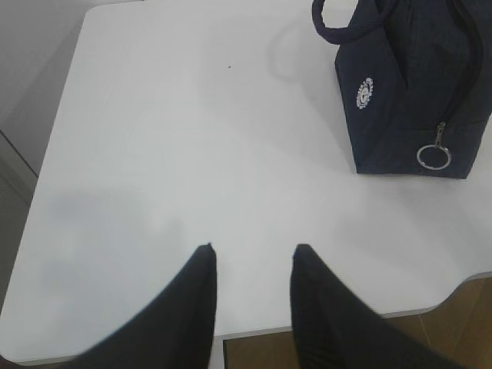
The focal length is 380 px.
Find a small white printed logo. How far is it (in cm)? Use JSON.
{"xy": [364, 93], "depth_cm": 43.8}
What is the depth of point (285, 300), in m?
0.368
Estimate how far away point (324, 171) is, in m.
0.455
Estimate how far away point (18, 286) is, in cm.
39.1
